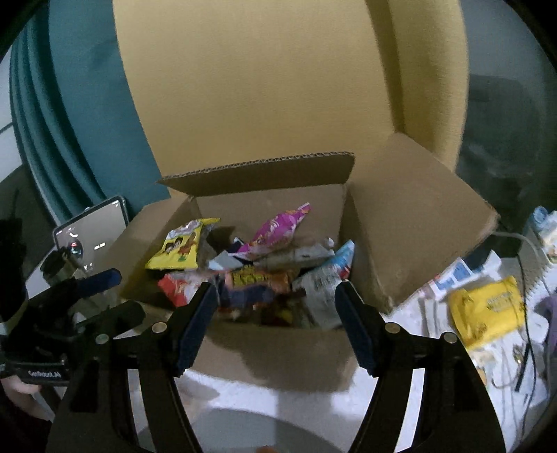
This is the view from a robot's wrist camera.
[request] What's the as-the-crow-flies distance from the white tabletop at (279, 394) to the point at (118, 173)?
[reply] 47.6 cm.
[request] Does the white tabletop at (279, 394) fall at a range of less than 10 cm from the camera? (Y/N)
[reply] N.
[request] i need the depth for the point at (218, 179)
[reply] 27.8 cm.
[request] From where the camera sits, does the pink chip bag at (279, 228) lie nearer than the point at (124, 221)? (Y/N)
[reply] Y.
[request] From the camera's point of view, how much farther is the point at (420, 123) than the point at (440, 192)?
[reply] 3.5 cm.
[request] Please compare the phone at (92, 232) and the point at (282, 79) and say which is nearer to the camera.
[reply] The point at (282, 79).
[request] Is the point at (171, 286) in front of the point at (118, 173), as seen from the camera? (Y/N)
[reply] Y.
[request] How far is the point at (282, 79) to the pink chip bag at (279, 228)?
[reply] 19.6 cm.
